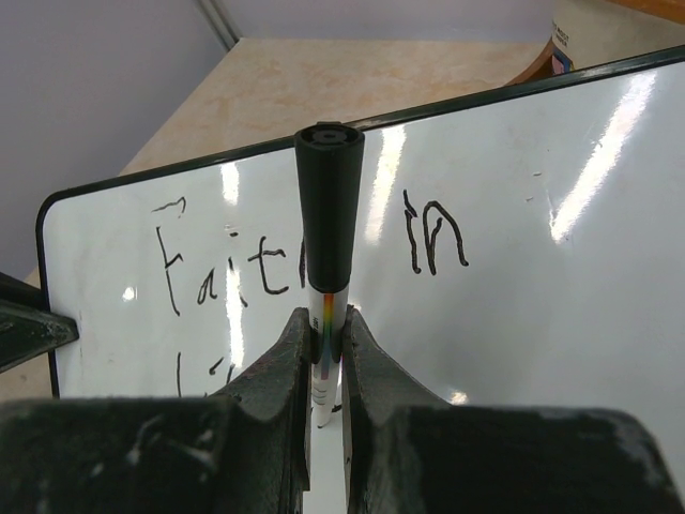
sensor-to-marker at column 329, row 205 distance (meters)	0.085
the spot at column 240, row 251 depth estimate (meters)	0.223
distant one of the spot at column 675, row 404, the spot at column 180, row 129	spot at column 180, row 129
line length the spot at column 493, row 16 to the marker at column 329, row 205 (meters)	0.503
nearer the camera, the spot at column 493, row 16 or the spot at column 543, row 205	spot at column 543, row 205
direct distance the spot at column 180, row 129–the spot at column 675, row 404 (meters)	0.649
